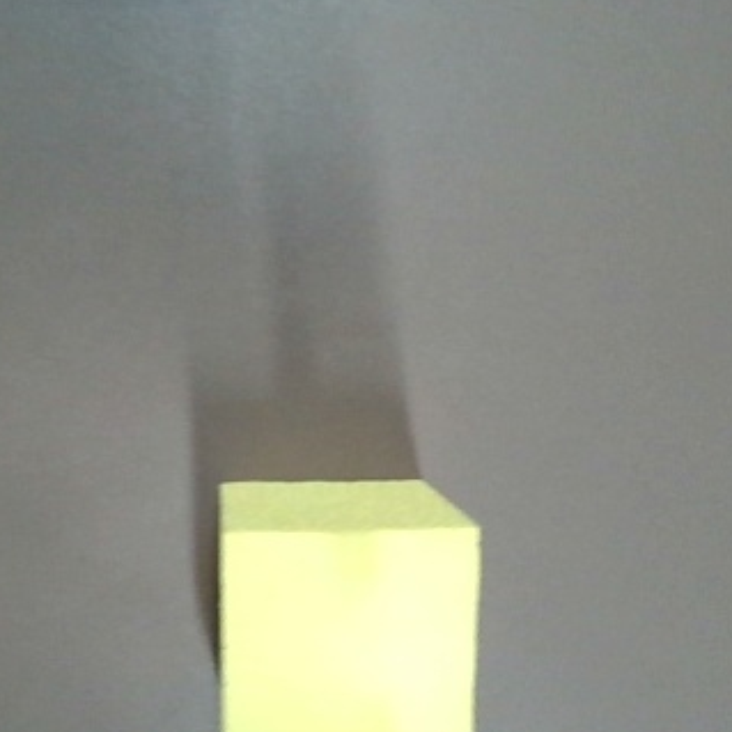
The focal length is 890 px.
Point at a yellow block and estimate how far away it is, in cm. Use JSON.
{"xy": [352, 579], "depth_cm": 20.6}
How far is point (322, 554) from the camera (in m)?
0.20
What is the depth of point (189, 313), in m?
0.25
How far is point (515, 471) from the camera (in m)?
0.26
